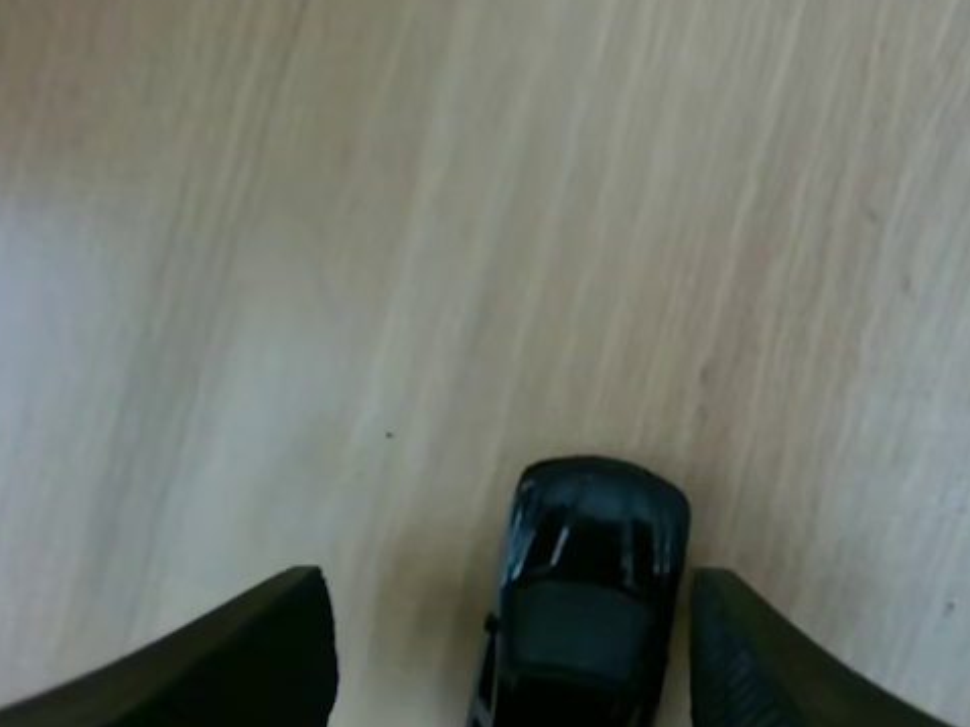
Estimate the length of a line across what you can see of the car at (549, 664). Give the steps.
Physical span ~ 2.8 cm
Edge pixels: (483, 652), (662, 686)
Span in the image = sqrt((662 - 483)**2 + (686 - 652)**2) = 182 px
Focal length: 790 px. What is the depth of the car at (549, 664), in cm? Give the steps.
Distance from the camera = focal length * physical span / span in the image = 790 * 2.8 / 182 = 12.2 cm
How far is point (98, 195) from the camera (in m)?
0.138
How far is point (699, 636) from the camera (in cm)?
11.7
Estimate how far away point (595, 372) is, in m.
0.133
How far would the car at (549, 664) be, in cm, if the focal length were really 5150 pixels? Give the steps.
Distance from the camera = focal length * physical span / span in the image = 5150 * 2.8 / 182 = 79.2 cm
